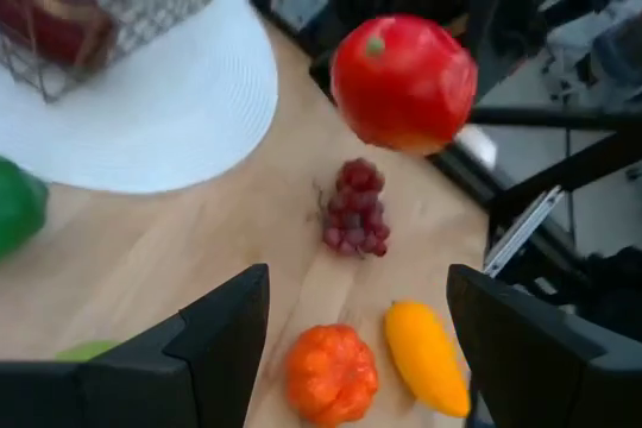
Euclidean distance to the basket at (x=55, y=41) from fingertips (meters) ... 0.302
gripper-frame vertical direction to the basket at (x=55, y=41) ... up
